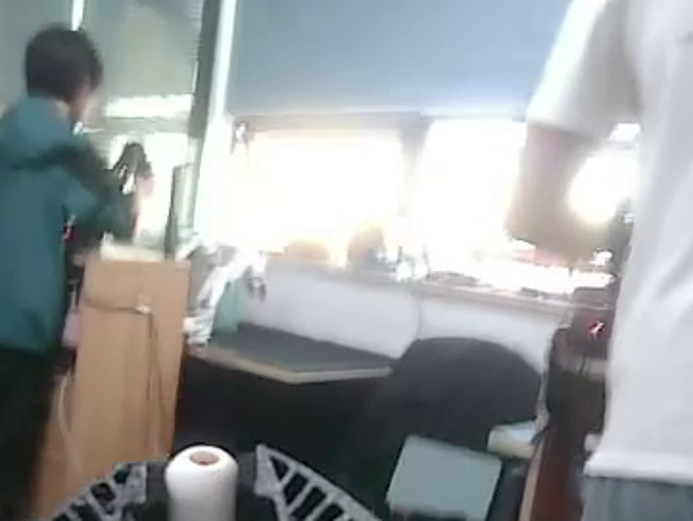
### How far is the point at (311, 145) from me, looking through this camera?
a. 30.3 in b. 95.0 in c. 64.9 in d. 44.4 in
b. 95.0 in

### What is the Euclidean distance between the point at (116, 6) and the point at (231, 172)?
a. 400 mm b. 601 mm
b. 601 mm

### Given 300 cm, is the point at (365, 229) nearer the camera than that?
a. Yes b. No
a. Yes

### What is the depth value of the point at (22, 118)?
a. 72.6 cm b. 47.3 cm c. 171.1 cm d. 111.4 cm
c. 171.1 cm

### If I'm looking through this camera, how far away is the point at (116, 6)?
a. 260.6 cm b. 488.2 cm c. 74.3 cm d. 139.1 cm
a. 260.6 cm

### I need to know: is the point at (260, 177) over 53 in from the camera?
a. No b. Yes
b. Yes

